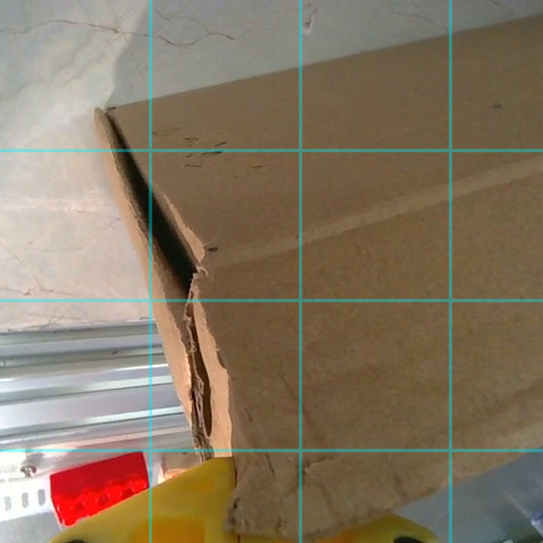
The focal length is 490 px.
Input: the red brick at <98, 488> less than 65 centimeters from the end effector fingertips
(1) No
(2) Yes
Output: 2
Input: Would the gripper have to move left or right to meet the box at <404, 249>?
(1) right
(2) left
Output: 1
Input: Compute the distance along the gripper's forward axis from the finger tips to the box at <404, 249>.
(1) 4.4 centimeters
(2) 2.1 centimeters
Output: 1
